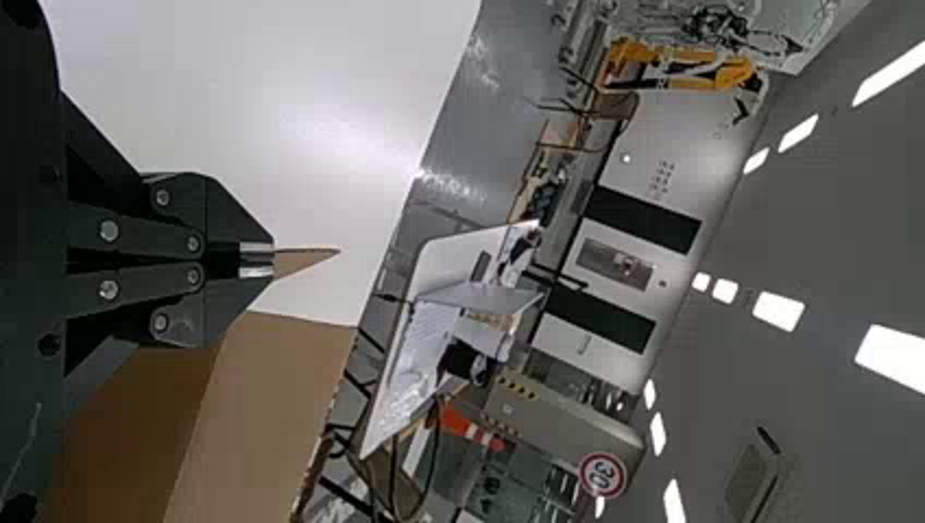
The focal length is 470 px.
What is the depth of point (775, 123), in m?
8.306
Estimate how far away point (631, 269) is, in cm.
986.6
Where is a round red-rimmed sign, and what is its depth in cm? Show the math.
Position in the image: (603, 469)
Edges: (581, 476), (627, 476)
Span in pixels = 627 - 581 = 46 px
Actual span ≈ 43.0 cm
Distance from the camera = focal length · actual span / span in pixels = 470 · 43.0 / 46 = 439.3 cm
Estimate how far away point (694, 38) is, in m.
3.415
